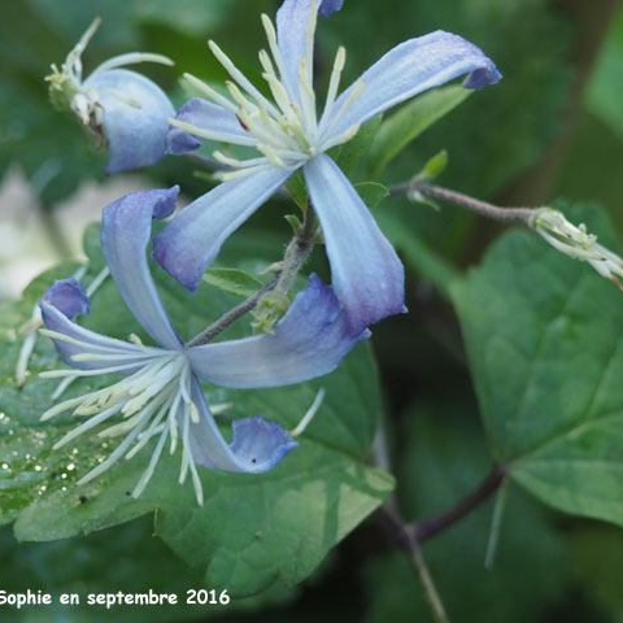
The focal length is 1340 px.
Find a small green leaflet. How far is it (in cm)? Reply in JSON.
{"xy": [412, 125], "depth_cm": 16.9}
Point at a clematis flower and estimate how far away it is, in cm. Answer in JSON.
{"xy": [181, 366], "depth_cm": 14.9}
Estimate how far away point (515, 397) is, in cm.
18.4
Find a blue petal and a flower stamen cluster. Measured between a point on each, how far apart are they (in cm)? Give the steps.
Blue petal: at (283, 348), depth ~ 14.0 cm
Flower stamen cluster: at (134, 404), depth ~ 14.7 cm
Offset across the image ~ 1.7 cm
Depth offset = 14.7 - 14.0 = 0.7 cm
Distance = sqrt(offset across the image**2 + depth offset**2) = sqrt(1.7**2 + 0.7**2) = 1.8 cm
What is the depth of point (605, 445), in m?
0.179
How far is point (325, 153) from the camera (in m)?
0.148
